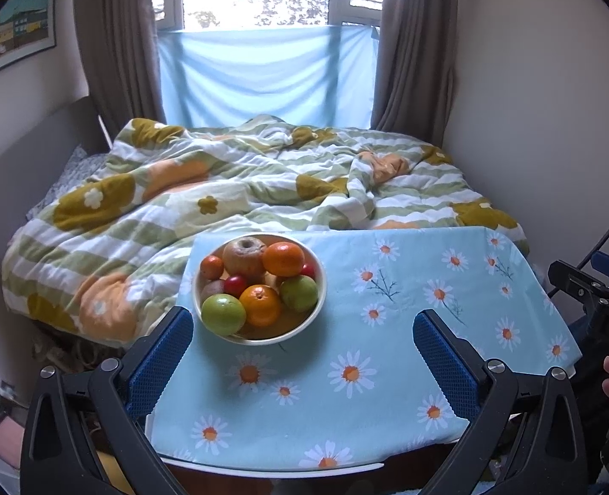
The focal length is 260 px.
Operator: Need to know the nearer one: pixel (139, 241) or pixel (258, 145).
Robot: pixel (139, 241)
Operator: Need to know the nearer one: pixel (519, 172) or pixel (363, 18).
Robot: pixel (519, 172)
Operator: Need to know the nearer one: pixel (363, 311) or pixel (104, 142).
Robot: pixel (363, 311)
